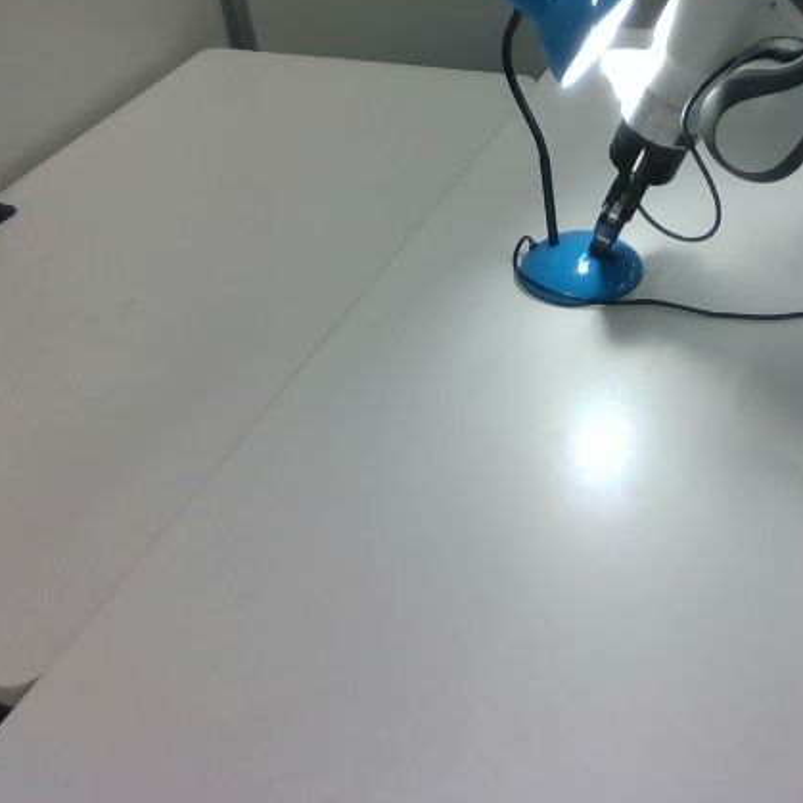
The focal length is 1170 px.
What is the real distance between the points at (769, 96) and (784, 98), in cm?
1.3
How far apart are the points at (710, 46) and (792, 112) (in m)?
0.122
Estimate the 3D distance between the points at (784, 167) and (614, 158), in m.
0.220
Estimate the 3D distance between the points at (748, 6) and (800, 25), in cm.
5.3
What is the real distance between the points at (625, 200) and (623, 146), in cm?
5.7
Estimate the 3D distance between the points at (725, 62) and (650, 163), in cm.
13.2
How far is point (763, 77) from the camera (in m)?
0.973
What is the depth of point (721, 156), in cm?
100.6
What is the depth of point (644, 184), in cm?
116.6
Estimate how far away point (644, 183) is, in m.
1.164
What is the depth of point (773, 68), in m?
0.982
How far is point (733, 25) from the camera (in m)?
1.029
